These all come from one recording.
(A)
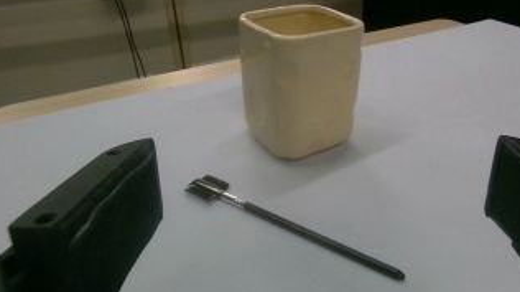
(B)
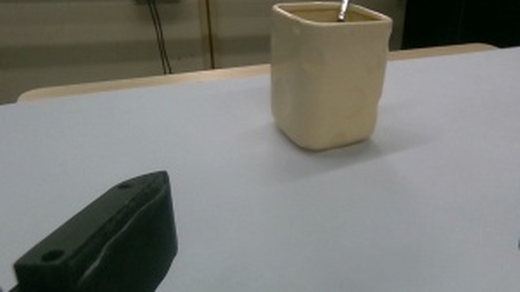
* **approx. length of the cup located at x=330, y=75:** 13.3 cm
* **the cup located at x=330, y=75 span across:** 9.5 cm
